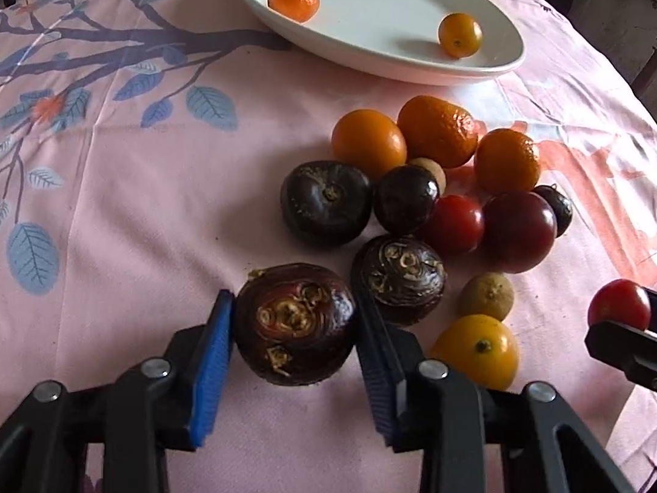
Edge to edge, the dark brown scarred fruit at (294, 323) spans 3.8 centimeters.
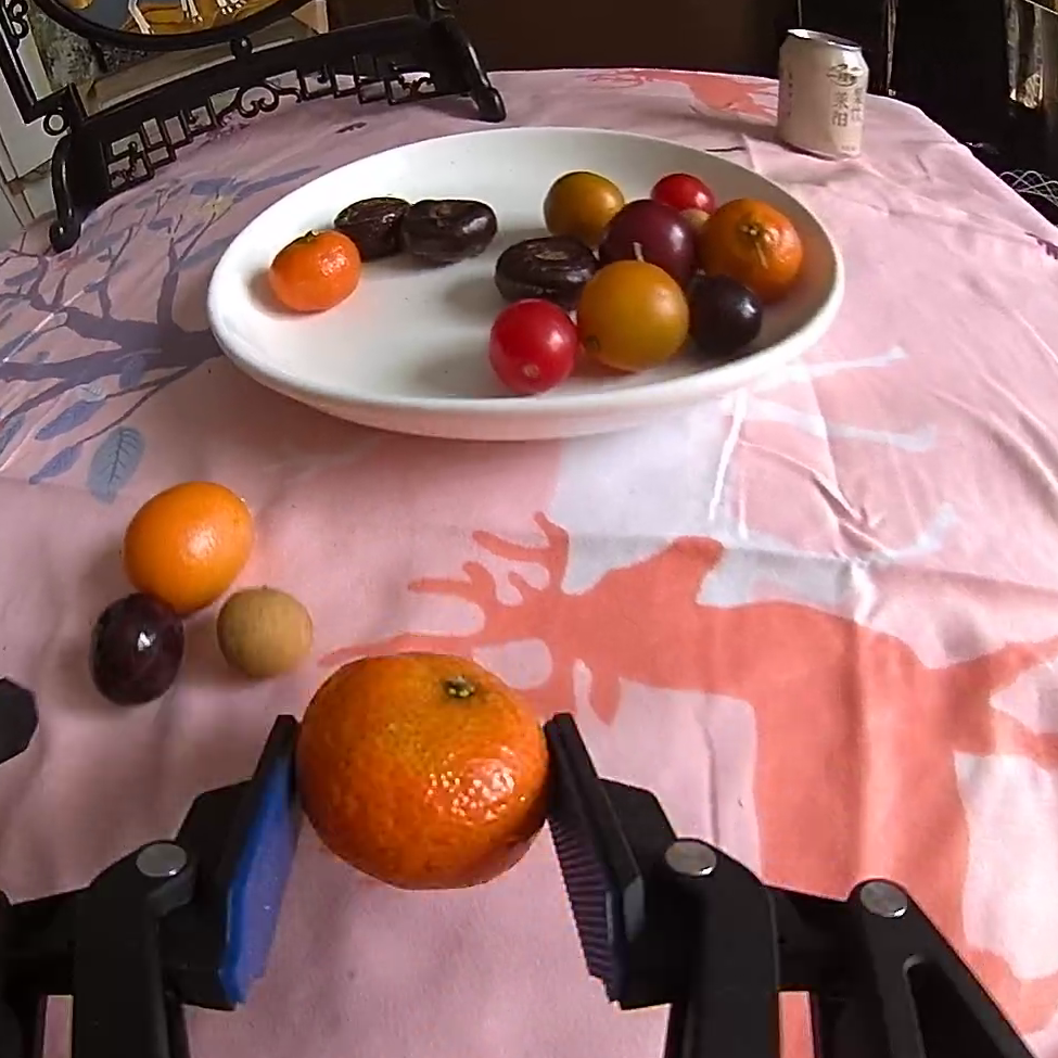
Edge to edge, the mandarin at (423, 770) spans 4.0 centimeters.
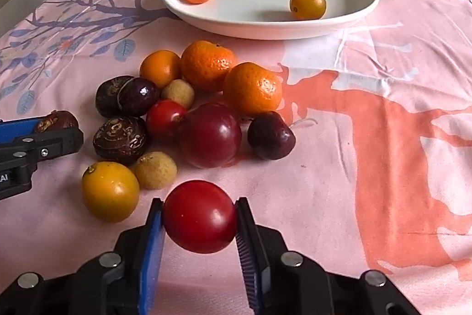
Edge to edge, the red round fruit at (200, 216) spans 2.9 centimeters.
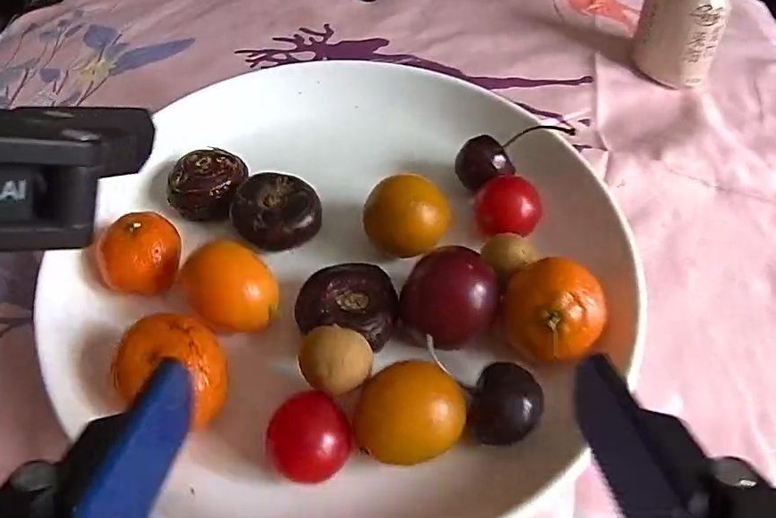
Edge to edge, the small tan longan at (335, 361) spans 2.5 centimeters.
